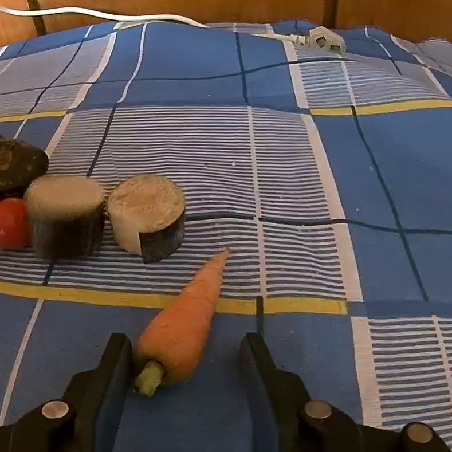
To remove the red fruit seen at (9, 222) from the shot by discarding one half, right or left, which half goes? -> left
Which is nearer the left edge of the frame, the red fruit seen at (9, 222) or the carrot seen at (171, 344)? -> the red fruit
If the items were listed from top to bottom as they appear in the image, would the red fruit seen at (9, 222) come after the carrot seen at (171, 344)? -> no
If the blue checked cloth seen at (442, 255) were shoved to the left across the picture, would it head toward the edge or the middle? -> the middle
